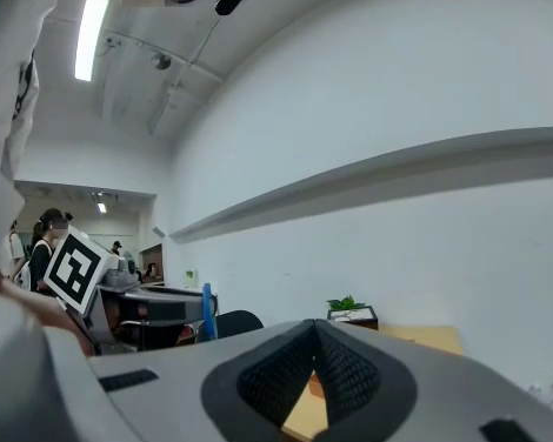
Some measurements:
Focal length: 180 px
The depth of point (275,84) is 115 centimetres.
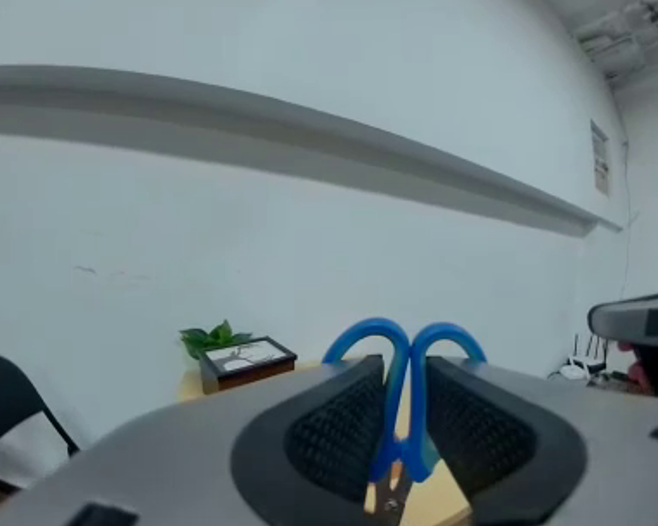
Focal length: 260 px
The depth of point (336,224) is 87 centimetres.
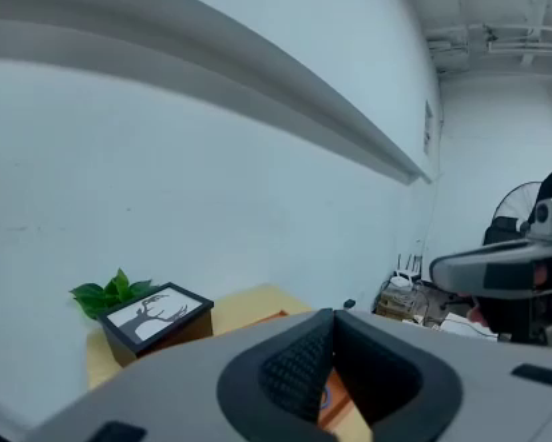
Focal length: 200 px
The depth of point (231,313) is 61 centimetres.
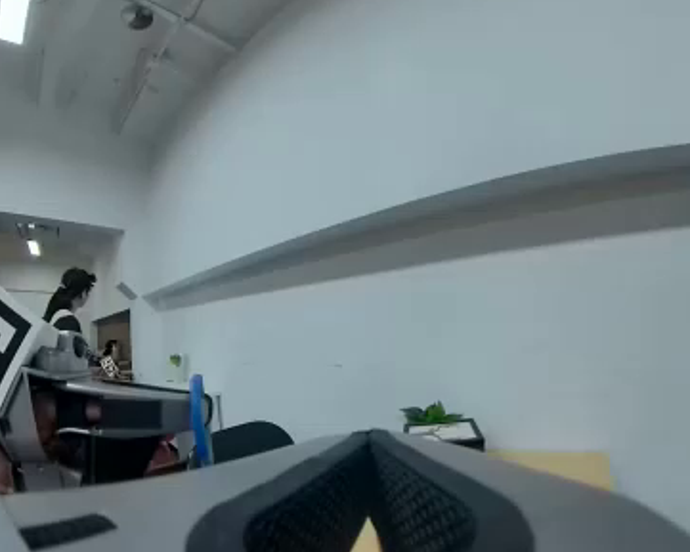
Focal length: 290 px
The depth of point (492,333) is 78 centimetres.
